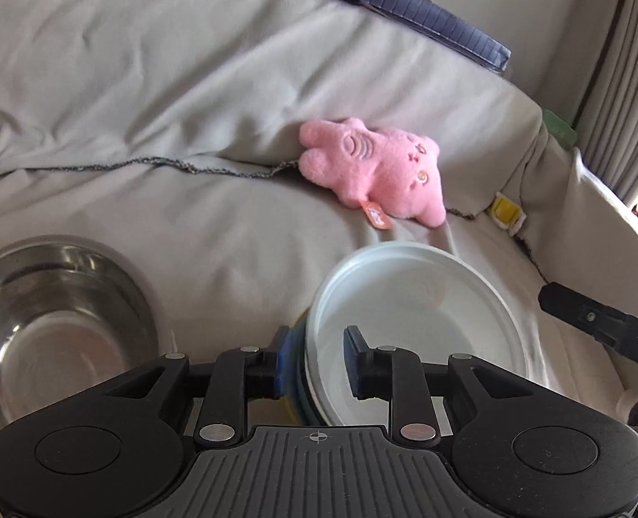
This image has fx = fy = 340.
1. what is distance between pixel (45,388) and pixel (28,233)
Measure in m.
0.187 meters
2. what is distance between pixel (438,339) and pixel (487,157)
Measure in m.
0.571 meters
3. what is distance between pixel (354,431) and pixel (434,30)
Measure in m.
0.562 meters
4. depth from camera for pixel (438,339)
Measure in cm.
20.6 centimeters
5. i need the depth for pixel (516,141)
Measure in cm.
62.1 centimeters
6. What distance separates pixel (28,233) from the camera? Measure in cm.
25.9 centimeters
